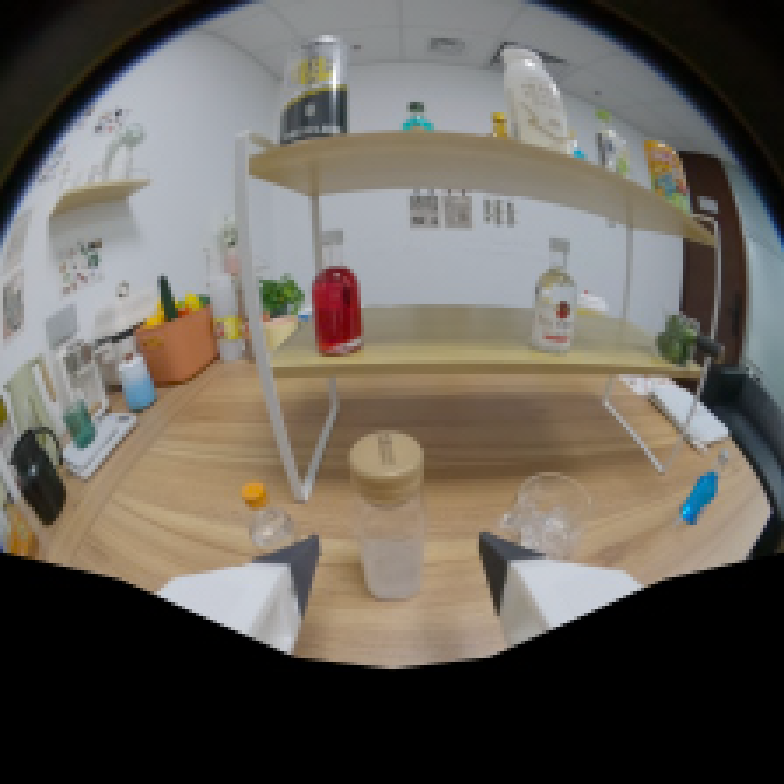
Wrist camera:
The range from the camera to the small green plant at (278, 299) is 1292 millimetres.
The width across the tan wooden lid at (386, 467) works out to 34 millimetres.
The z-distance from the camera to the tan wooden lid at (386, 467) is 145 millimetres.
